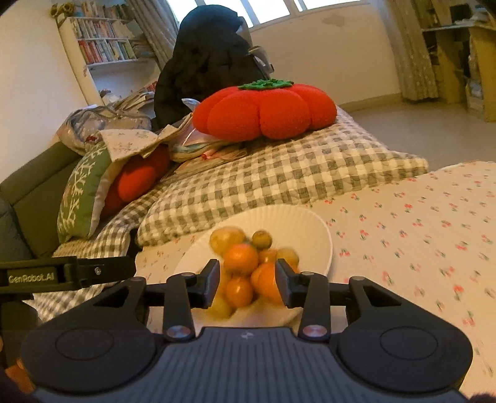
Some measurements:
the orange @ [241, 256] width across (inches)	1.5
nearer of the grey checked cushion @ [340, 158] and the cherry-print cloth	cherry-print cloth
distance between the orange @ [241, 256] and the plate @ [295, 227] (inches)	3.7
